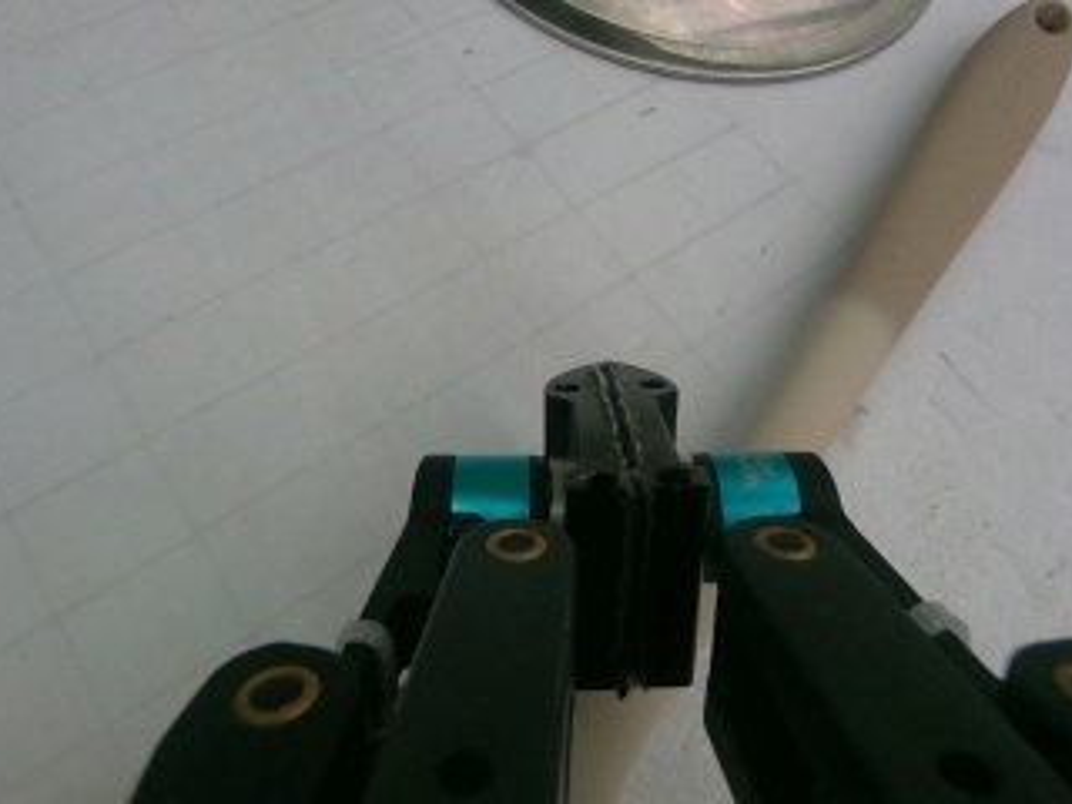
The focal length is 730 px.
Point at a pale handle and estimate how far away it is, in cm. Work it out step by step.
Position in the image: (986, 122)
Edges: (879, 211), (954, 255)
Apparent size = √((954 - 879)² + (255 - 211)²) = 87 px
True size ≈ 1.8 cm
Depth = focal length · true size / apparent size = 730 · 1.8 / 87 = 15.1 cm
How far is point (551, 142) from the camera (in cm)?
16.2
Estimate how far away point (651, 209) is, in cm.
15.8
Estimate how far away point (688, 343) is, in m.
0.15
